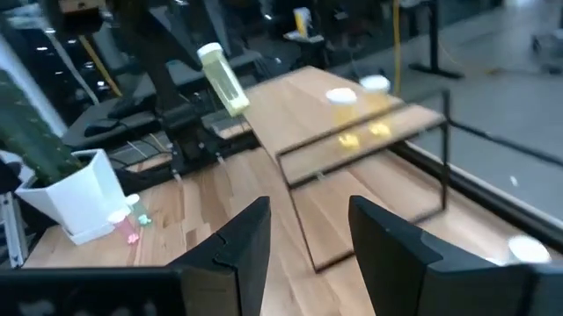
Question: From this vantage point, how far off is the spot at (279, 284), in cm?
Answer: 35.7

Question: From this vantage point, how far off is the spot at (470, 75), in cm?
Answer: 270.6

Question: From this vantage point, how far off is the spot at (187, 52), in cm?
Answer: 23.7

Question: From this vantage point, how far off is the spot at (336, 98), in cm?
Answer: 29.0

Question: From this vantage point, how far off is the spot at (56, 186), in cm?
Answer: 47.1

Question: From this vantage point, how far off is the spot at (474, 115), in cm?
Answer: 210.5

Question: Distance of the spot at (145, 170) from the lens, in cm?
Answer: 70.6

